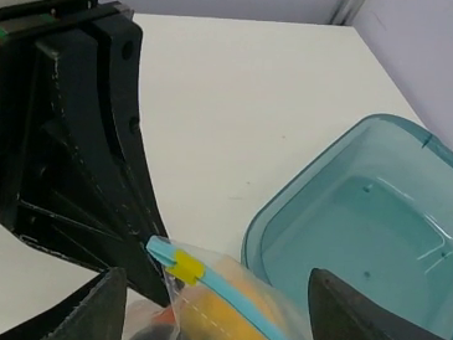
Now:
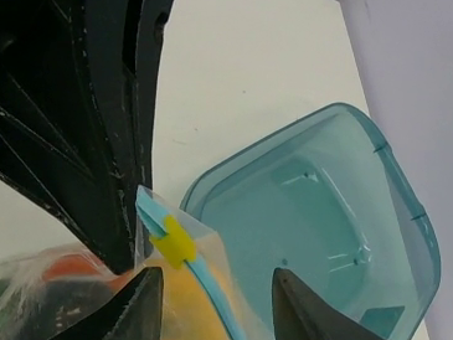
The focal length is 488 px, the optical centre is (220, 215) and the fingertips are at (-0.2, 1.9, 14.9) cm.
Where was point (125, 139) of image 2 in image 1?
[133, 206]
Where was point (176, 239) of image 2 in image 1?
[184, 264]
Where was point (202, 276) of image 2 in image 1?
[220, 289]
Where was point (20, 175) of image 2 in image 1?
[79, 254]
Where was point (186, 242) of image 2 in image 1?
[194, 264]
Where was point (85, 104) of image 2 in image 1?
[95, 192]
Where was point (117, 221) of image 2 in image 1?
[147, 266]
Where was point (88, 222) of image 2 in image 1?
[133, 275]
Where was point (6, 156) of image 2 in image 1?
[67, 244]
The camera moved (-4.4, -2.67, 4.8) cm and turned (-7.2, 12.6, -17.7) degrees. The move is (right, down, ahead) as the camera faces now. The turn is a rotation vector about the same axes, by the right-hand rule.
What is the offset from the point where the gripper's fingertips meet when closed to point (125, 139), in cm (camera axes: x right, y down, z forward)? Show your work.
Same point in image 1: (133, 206)
Lens distortion: small
Without the rotation = (133, 206) rotated by (7.2, -12.6, 17.7) degrees = (33, 97)
Parallax in x = 33 - 125 = -92 px
Pixels from centre = 33 - 220 = -187 px
Depth = (focal length * move right - pixels from centre * move ahead) / parallax = (488 * (-4.4) - (-187) * 4.8) / (-92) = (-2147.2 - (-897.6)) / (-92) = -1249.6 / (-92) = 13.6 cm
Right of the camera = (x - centre x) * depth / focal length = (125 - 220) * 13.6 / 488 = -2.6 cm
Down from the camera = (y - centre y) * depth / focal length = (139 - 215) * 13.6 / 488 = -2.1 cm
From the fingertips = (right, down, depth) - fingertips = (-2.6, -2.1, 13.6) - (-0.2, 1.9, 14.9) = (-2.4, -4.0, -1.3) cm
Would the fingertips close on that exact spot? no
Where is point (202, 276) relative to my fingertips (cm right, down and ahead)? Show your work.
Same point in image 1: (220, 289)
Lens distortion: small
Without the rotation = (220, 289) rotated by (7.2, -12.6, 17.7) degrees = (99, 209)
Parallax in x = 99 - 202 = -103 px
Pixels from centre = 99 - 220 = -121 px
Depth = (focal length * move right - pixels from centre * move ahead) / parallax = (488 * (-4.4) - (-121) * 4.8) / (-103) = (-2147.2 - (-580.8)) / (-103) = -1566.4 / (-103) = 15.2 cm
Right of the camera = (x - centre x) * depth / focal length = (202 - 220) * 15.2 / 488 = -0.6 cm
Down from the camera = (y - centre y) * depth / focal length = (276 - 215) * 15.2 / 488 = 1.9 cm
From the fingertips = (right, down, depth) - fingertips = (-0.6, 1.9, 15.2) - (-0.2, 1.9, 14.9) = (-0.4, 0.0, 0.3) cm
Would the fingertips close on that exact spot? yes
